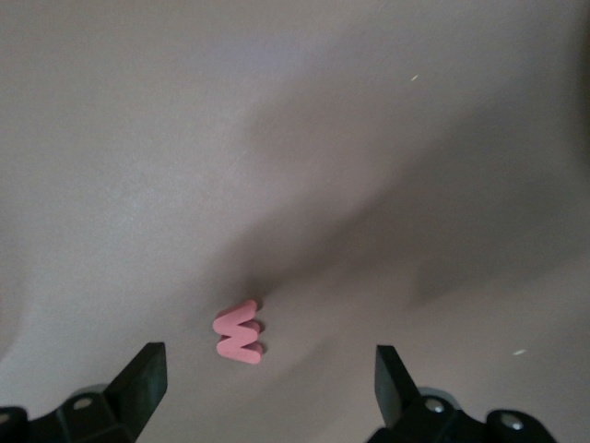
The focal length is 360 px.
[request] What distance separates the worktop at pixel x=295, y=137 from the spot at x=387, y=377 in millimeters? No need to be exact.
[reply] Approx. 114mm.
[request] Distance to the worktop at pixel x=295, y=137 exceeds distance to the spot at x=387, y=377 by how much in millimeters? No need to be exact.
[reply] Approx. 51mm.
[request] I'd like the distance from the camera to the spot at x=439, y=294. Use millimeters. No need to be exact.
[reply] Approx. 195mm.
